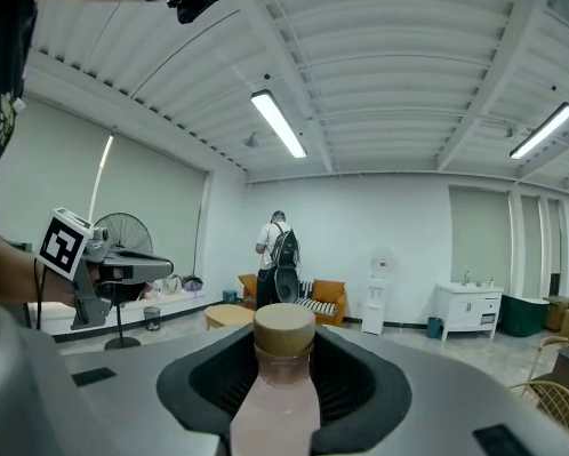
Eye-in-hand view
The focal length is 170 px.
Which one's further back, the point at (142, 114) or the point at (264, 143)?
The point at (264, 143)
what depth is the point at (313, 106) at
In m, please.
1.81 m
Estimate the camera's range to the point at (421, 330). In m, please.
2.12 m
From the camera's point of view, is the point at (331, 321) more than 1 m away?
Yep
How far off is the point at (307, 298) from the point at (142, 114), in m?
3.83 m
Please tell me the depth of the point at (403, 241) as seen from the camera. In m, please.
2.57 m
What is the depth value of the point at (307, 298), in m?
2.96 m
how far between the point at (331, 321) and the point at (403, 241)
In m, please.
1.77 m
